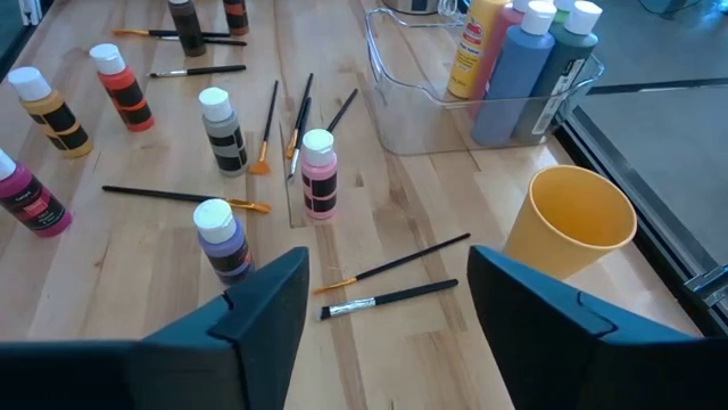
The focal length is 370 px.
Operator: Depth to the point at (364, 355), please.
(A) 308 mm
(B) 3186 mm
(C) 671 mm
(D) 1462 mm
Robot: A
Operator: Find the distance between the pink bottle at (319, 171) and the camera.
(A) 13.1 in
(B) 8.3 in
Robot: A
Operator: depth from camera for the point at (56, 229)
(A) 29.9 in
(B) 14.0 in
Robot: B
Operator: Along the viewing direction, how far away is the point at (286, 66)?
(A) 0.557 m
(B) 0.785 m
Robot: A
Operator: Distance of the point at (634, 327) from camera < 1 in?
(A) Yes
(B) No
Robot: B
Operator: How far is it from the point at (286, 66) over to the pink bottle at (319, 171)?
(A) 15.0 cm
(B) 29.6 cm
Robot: B
